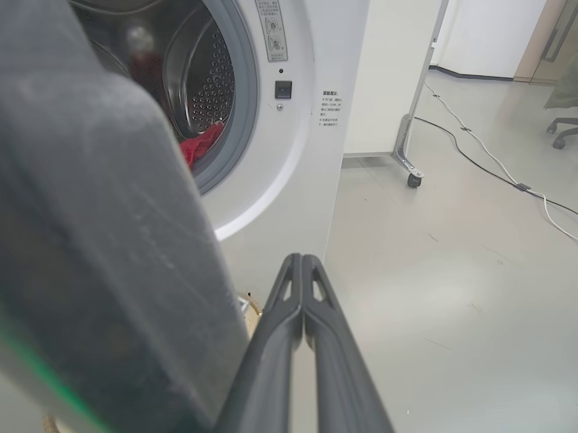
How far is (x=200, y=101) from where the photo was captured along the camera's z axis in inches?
24.78

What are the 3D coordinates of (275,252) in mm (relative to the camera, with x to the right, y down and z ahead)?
(-22, 59, 488)

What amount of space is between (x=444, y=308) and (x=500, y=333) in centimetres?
15.6

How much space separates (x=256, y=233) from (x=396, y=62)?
0.839 metres

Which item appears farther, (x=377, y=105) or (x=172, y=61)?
(x=377, y=105)

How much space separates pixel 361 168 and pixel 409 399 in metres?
0.964

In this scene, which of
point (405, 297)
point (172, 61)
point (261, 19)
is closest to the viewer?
point (261, 19)

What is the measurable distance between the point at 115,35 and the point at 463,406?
3.204 feet

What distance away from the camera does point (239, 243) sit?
45.4 centimetres

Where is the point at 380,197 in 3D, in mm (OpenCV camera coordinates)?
(367, -77, 1180)

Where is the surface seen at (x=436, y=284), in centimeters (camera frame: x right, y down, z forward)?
(44.6, 20.3, 86.5)

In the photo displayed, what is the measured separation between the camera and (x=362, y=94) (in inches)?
39.46

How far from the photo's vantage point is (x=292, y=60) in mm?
326

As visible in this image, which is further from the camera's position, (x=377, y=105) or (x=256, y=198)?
(x=377, y=105)

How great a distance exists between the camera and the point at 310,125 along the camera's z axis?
1.226ft

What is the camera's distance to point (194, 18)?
0.550 metres

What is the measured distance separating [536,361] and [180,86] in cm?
104.8

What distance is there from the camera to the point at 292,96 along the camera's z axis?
35.0 centimetres

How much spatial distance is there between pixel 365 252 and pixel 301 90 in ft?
2.179

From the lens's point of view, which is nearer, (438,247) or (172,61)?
(172,61)

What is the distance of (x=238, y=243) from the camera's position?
45.4 centimetres

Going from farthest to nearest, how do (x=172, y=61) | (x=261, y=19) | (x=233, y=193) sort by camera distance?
(x=172, y=61), (x=233, y=193), (x=261, y=19)

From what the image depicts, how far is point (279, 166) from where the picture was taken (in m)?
0.404
